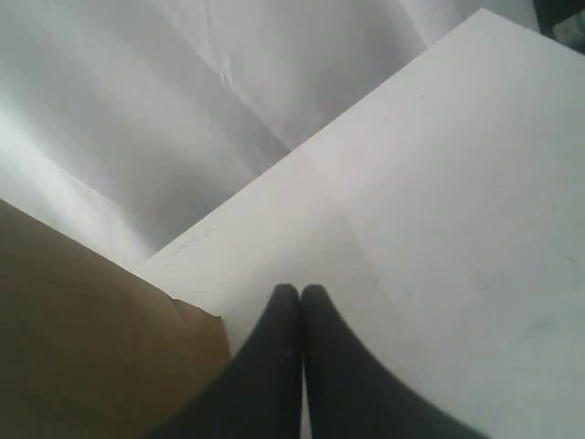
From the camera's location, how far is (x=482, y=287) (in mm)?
342

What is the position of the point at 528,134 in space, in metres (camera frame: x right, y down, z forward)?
(0.214, -0.059, 0.409)

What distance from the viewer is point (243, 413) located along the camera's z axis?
6.5 centimetres

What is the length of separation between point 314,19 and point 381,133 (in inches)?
7.37

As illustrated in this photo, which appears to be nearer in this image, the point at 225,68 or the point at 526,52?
the point at 526,52

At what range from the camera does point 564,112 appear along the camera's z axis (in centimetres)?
40.2

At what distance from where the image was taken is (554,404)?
274 mm

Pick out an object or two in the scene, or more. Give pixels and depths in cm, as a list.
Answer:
- brown paper bag (82,339): 29.1 cm
- table (439,230): 40.2 cm

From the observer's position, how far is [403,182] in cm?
46.1

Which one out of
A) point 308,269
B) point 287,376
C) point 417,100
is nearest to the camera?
point 287,376

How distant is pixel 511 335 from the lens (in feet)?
1.02

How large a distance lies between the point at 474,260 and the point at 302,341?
306 millimetres

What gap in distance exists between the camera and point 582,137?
1.237 feet

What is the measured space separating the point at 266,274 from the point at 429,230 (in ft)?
0.60

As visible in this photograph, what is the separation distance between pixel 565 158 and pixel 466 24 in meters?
0.26

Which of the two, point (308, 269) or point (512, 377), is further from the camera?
point (308, 269)

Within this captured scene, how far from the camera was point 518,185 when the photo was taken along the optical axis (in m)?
0.38

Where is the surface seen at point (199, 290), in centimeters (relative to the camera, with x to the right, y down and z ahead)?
(-10.9, 10.8, 54.1)
